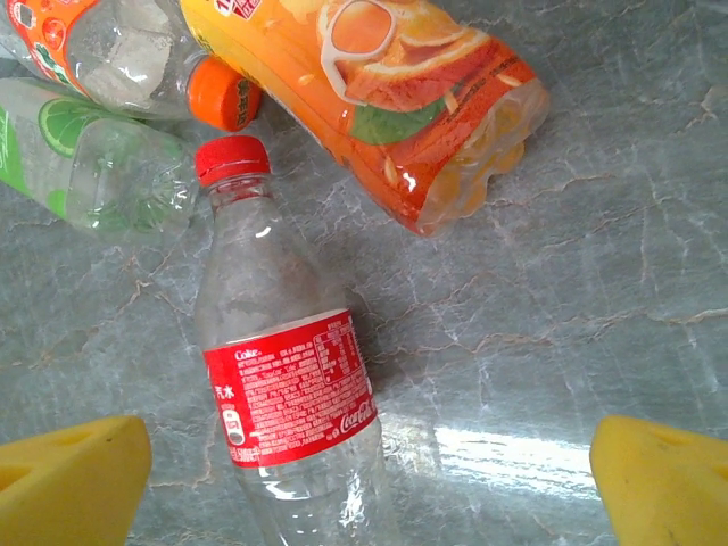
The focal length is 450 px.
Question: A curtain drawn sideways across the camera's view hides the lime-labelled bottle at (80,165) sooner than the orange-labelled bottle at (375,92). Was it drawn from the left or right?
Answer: left

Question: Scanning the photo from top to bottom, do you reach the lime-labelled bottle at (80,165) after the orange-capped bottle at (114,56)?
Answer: yes

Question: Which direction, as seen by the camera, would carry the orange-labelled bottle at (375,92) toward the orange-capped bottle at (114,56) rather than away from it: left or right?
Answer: left

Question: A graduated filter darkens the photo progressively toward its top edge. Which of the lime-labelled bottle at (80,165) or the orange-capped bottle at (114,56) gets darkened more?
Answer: the orange-capped bottle

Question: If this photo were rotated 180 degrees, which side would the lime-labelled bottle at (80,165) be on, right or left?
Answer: right

